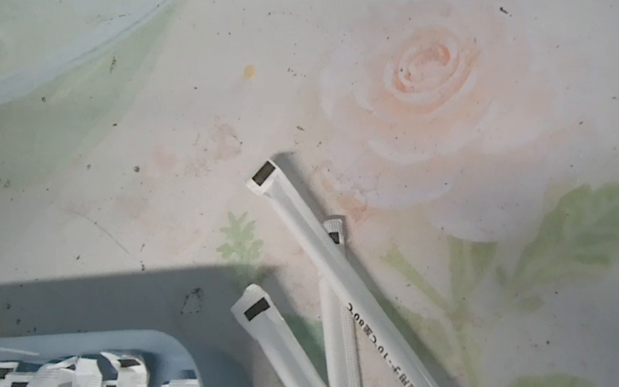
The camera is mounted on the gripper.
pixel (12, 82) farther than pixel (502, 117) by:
123 mm
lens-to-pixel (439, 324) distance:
174 mm
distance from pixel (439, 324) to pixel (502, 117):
85 mm
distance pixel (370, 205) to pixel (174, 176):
104 mm
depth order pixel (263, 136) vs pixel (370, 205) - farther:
Pixel (263, 136)
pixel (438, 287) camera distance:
178 mm
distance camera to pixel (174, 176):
245 mm
